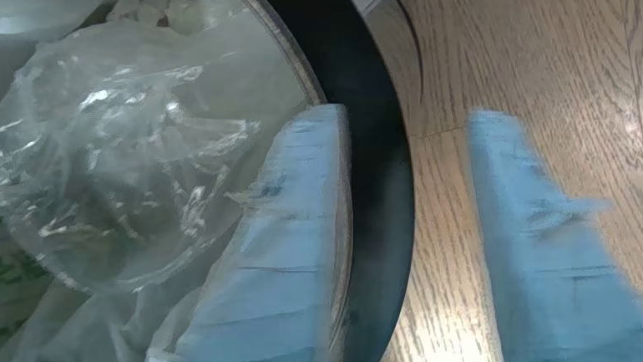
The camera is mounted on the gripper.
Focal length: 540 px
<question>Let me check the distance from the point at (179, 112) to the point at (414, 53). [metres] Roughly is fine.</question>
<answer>Best guess: 0.30 m.</answer>
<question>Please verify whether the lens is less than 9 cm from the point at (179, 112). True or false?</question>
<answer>false</answer>
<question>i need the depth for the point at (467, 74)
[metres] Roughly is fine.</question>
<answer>0.44 m, roughly.</answer>
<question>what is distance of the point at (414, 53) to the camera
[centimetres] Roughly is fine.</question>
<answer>I'd estimate 44 cm.</answer>
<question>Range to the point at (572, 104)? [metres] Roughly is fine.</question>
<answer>Its depth is about 0.43 m.</answer>
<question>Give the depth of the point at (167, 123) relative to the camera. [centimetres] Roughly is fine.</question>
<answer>Roughly 18 cm from the viewpoint.</answer>
